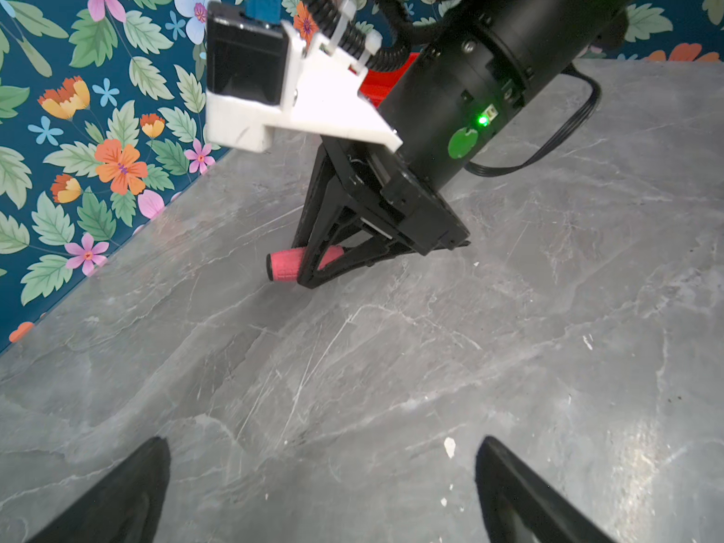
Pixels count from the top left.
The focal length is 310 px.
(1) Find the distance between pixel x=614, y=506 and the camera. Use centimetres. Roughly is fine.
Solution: Around 23 centimetres
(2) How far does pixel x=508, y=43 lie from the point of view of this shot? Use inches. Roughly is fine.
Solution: Around 6 inches
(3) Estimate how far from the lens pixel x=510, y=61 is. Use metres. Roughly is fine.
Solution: Around 0.15 metres
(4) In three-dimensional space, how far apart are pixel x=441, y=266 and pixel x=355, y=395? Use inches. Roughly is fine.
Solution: Around 6 inches
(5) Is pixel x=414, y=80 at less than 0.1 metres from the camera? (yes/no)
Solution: No
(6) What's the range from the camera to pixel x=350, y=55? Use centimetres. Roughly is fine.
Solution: Around 14 centimetres
